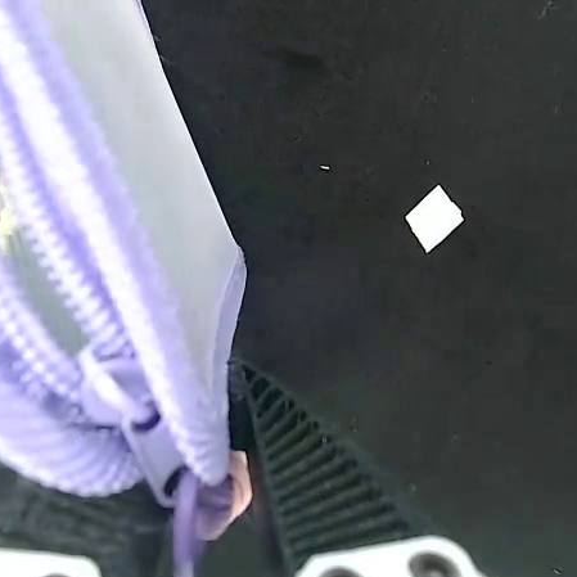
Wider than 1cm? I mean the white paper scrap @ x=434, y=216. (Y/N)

Y

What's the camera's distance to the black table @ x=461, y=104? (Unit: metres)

Around 0.272m

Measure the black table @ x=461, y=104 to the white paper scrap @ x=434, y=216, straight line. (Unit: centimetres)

Around 5.2cm

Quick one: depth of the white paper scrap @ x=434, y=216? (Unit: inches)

Around 11.0in

